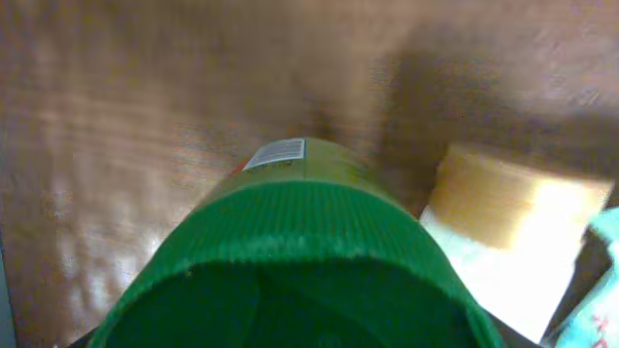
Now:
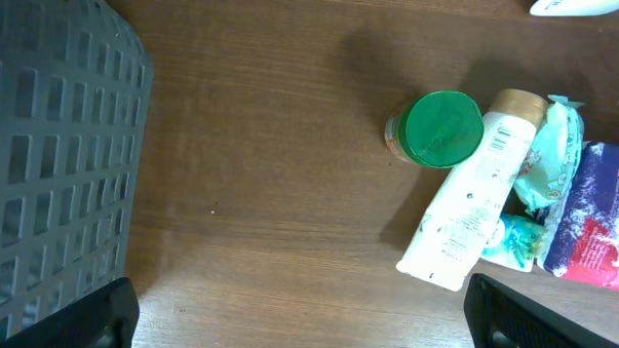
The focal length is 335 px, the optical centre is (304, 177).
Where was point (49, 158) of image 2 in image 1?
out of view
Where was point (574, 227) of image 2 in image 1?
out of view
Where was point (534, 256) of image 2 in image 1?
out of view
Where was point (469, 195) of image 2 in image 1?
out of view
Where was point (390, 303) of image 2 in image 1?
out of view
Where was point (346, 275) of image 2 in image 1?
out of view
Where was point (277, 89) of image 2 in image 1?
[112, 158]
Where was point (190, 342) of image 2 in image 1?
out of view
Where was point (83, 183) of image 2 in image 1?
out of view
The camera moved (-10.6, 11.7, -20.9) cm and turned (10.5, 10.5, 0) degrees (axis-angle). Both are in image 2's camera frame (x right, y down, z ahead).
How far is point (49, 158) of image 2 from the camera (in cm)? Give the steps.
Same point in image 1: out of view, so can't triangulate
Depth by eye ≈ 21.4 cm
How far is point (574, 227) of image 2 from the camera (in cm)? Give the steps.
Same point in image 1: out of view, so can't triangulate
Depth by eye ≈ 31.5 cm
